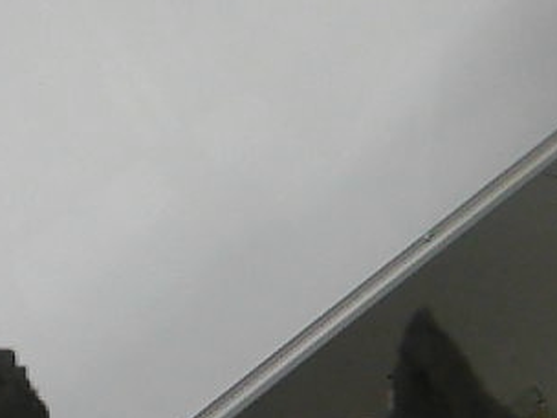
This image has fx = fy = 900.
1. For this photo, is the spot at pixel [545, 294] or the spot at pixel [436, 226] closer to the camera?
The spot at pixel [436, 226].
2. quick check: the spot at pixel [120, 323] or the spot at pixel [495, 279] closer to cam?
The spot at pixel [120, 323].
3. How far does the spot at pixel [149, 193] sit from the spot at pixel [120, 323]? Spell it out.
Sixty-four millimetres.
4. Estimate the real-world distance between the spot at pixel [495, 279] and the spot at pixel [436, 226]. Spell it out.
Six hundred forty-eight millimetres.
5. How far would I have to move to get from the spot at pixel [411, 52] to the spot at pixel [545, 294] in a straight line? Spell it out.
Seven hundred thirty-two millimetres.
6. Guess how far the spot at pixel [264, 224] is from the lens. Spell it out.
Four hundred forty-two millimetres.
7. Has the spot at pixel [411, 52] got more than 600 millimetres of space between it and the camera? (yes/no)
No.
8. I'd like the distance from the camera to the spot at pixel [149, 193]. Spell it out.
Four hundred five millimetres.
